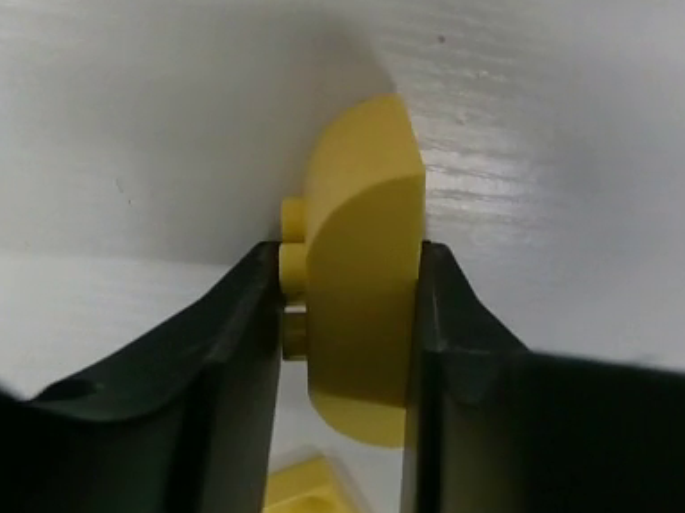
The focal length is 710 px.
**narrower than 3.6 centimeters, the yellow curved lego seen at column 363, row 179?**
yes

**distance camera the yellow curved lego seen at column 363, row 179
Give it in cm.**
11.3 centimeters, roughly.

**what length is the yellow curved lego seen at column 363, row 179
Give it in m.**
About 0.062 meters, I think.

